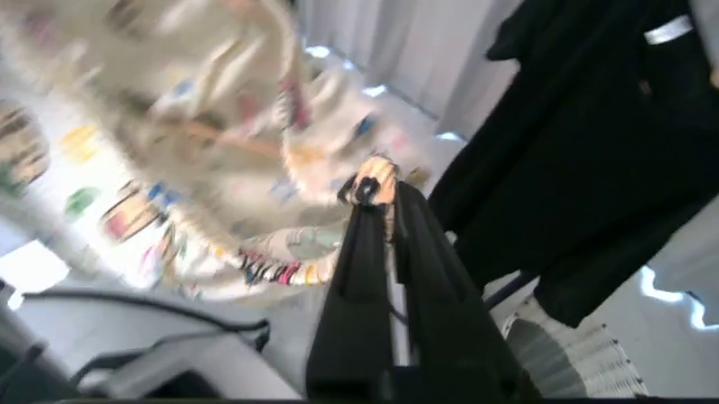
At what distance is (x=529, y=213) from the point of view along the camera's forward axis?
0.57m

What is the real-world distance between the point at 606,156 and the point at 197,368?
0.82 meters

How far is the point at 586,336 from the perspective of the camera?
0.78 meters

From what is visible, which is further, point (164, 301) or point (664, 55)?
point (164, 301)

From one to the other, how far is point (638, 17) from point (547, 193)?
23.9 centimetres

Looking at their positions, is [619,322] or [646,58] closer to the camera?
[646,58]

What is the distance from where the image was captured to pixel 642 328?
126.8 cm

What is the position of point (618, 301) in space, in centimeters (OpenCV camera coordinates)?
(96.4, 36.6, 131.2)

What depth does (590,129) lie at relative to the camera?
46.6 centimetres

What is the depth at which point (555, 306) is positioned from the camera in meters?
0.49

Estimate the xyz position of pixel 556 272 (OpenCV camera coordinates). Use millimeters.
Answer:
(279, 98, 500)

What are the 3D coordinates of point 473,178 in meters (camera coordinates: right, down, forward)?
(0.242, -0.048, 0.747)

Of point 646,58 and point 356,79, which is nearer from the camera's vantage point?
point 646,58

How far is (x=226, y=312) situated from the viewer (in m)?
1.03

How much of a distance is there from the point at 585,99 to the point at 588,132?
0.05 m

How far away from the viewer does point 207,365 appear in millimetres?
755

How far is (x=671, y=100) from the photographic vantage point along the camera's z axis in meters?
0.38

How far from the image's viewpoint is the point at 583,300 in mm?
465

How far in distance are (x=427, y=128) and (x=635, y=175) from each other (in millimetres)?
1250

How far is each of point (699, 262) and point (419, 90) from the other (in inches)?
47.98

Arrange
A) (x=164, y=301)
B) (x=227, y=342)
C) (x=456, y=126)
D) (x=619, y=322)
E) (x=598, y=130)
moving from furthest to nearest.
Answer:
(x=456, y=126) > (x=619, y=322) > (x=164, y=301) > (x=227, y=342) > (x=598, y=130)

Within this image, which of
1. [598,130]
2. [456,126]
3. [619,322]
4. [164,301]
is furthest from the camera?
[456,126]

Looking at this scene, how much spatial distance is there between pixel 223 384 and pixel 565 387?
777 millimetres
